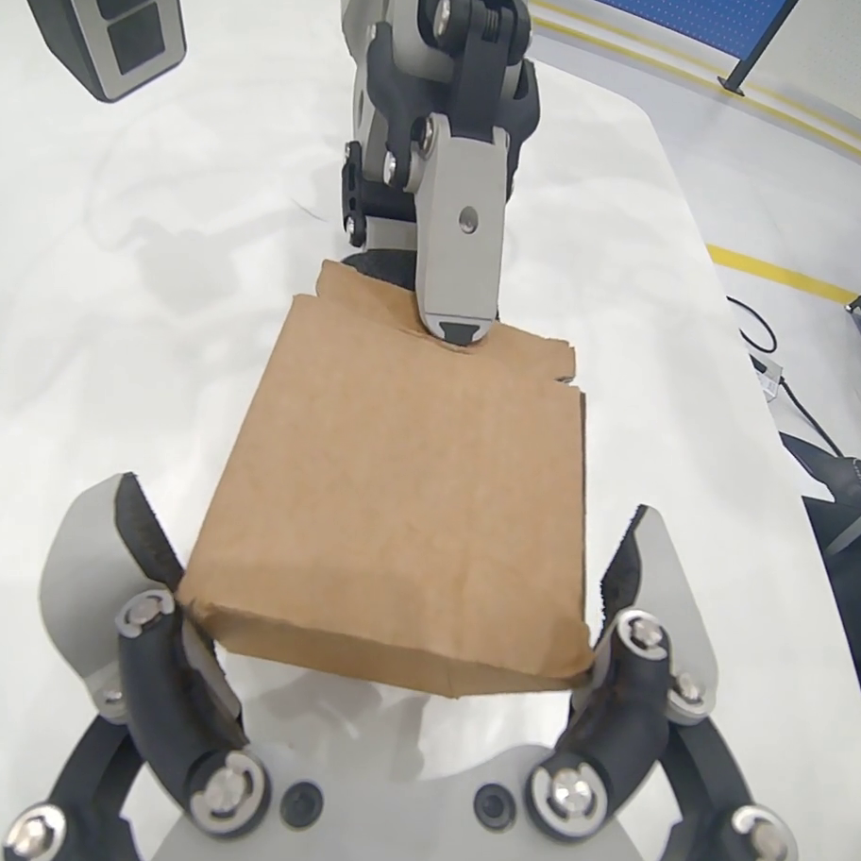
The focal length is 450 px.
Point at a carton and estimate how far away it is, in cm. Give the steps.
Location: (402, 492)
Edges: (236, 440), (582, 559)
Size in pixels = sqrt((582 - 236)**2 + (559 - 440)**2) = 366 px
Real size ~ 8.0 cm
Depth = focal length * real size / size in pixels = 450 * 8.0 / 366 = 9.8 cm
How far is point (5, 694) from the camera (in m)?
0.125
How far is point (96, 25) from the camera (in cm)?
10.8
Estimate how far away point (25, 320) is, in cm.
17.8
